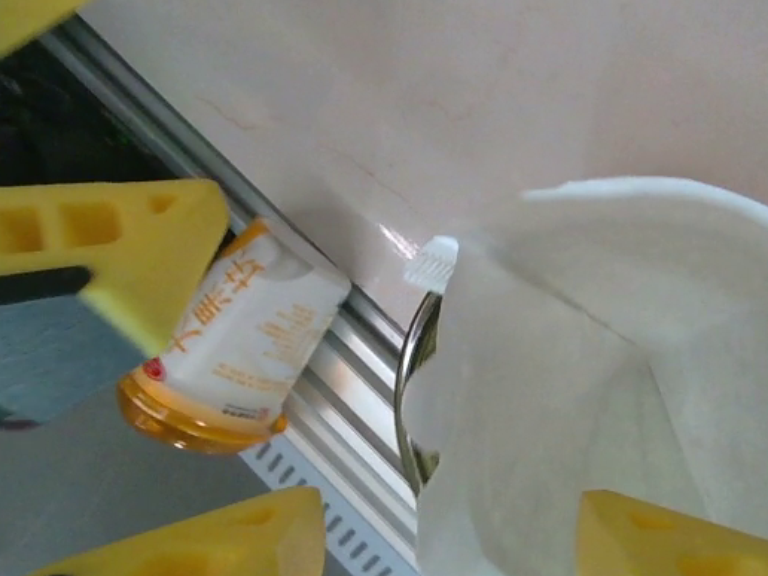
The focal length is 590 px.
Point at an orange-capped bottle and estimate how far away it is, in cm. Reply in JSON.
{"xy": [212, 395], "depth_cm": 28.3}
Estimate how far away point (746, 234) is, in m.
0.11
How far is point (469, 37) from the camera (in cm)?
28.2
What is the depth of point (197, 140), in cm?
35.7
